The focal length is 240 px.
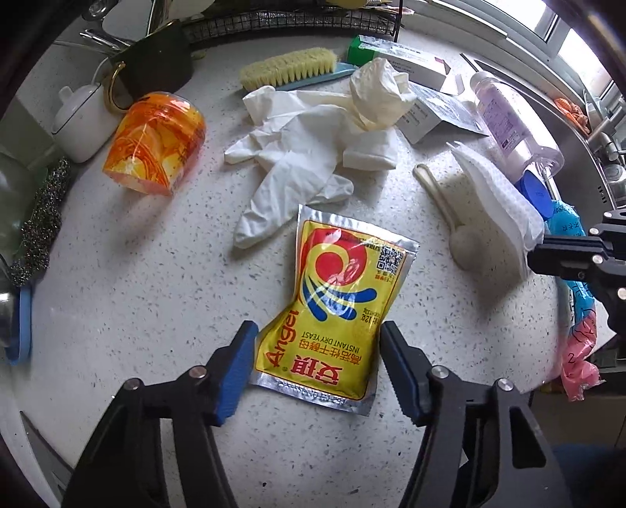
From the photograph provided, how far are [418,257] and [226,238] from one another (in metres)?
0.111

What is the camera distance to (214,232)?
0.131m

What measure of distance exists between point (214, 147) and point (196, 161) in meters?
0.017

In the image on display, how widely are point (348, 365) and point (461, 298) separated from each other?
7.8cm

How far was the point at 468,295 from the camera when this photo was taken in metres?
0.123

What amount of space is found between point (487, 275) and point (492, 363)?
0.058m

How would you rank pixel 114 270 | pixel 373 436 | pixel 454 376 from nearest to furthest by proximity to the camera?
pixel 454 376
pixel 373 436
pixel 114 270

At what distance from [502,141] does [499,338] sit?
165mm

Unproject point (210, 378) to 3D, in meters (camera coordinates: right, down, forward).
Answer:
(-0.036, 0.041, 0.071)

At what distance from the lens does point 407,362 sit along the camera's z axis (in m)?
0.080

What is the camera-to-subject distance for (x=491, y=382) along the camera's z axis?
10.7 cm

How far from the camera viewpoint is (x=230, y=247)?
0.422ft

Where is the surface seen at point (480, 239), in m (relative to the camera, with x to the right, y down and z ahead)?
(0.112, -0.015, 0.133)

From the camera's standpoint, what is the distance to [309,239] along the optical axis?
0.404 ft

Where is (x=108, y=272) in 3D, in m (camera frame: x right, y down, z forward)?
(-0.145, 0.008, 0.122)

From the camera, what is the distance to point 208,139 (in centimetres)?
15.4

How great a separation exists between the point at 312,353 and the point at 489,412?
8.3cm

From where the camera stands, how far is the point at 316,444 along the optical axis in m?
0.099

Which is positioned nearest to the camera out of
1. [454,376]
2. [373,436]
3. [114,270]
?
[454,376]

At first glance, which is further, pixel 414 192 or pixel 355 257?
pixel 414 192

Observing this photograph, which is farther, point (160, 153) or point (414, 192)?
point (414, 192)

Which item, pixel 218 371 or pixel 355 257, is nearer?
pixel 218 371

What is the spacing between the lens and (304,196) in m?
0.126
